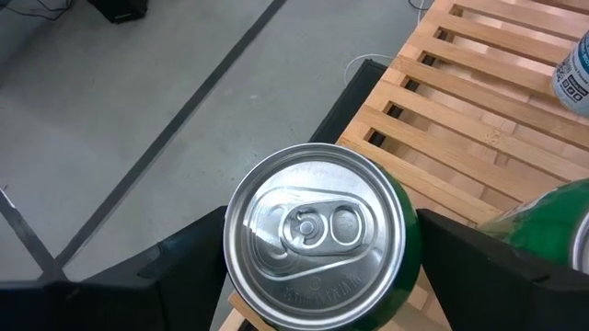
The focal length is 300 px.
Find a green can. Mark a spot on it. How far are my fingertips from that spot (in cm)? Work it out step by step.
Where the fingertips would meet: at (324, 220), depth ~ 11.0 cm
Green can: at (317, 241), depth ~ 8.4 cm
Ahead = object depth - fingertip depth = 8.4 - 11.0 = -2.6 cm
Right of the fingertips ~ -0.4 cm
Down from the fingertips ~ 0.2 cm
Distance = sqrt(ahead**2 + right**2 + down**2) = sqrt((-2.6)**2 + (-0.4)**2 + 0.2**2) = 2.6 cm
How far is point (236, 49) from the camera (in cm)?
162.1
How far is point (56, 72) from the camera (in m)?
1.882
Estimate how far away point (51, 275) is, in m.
1.392
